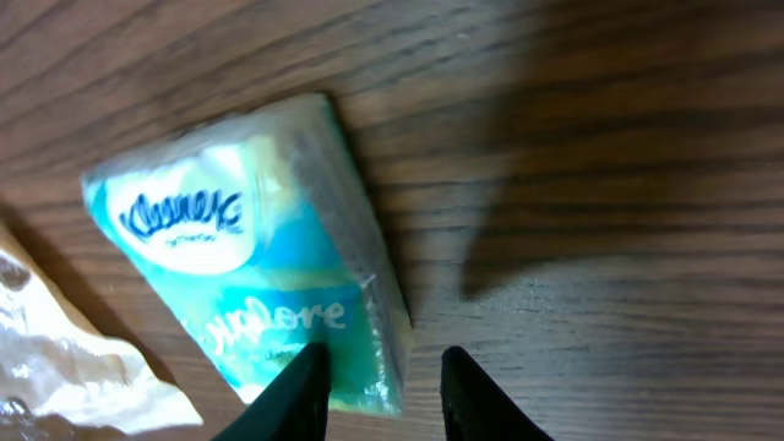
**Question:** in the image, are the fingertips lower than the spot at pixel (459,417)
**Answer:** No.

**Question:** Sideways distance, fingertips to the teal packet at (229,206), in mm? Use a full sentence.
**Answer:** Taken left-right from the claw, the teal packet at (229,206) is located 28 mm left.

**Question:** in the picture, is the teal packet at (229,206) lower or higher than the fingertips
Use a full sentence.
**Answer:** The teal packet at (229,206) is higher in the picture.

